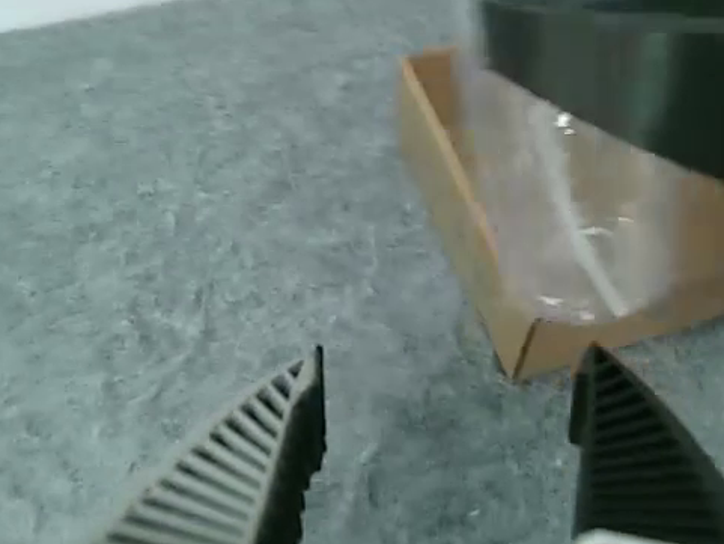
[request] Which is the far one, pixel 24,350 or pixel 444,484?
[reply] pixel 24,350
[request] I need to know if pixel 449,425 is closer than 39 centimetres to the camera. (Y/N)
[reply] Y
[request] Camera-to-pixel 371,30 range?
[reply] 38.5 centimetres
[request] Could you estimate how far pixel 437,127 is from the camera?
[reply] 27.9 centimetres
